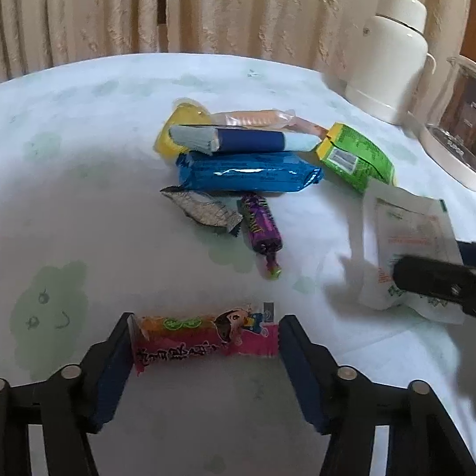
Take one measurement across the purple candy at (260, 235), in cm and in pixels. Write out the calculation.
True size ≈ 1.9 cm
Opposite edges: (248, 241), (278, 228)
Size in pixels = sqrt((278 - 248)^2 + (241 - 228)^2) = 33 px
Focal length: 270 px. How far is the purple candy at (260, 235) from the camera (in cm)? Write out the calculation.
Distance from the camera = focal length * true size / size in pixels = 270 * 1.9 / 33 = 15.5 cm
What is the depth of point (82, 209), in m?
0.170
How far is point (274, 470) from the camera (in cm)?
8.5
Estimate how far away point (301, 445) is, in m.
0.092
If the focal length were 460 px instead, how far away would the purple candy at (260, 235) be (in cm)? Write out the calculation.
Distance from the camera = focal length * true size / size in pixels = 460 * 1.9 / 33 = 26.5 cm
